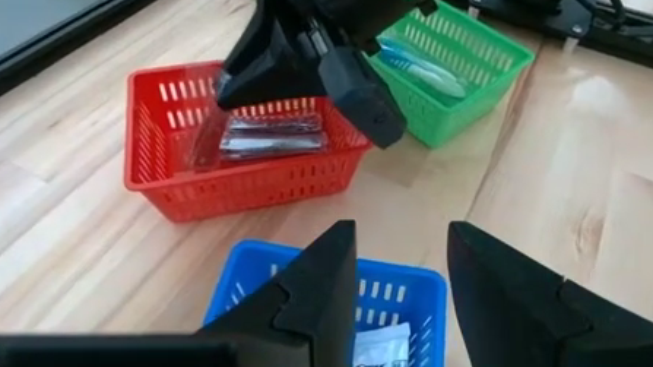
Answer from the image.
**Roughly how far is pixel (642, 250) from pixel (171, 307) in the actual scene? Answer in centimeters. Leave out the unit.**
31.7

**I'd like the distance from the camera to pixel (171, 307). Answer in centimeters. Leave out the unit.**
29.2

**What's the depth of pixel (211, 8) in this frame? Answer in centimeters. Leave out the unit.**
50.4

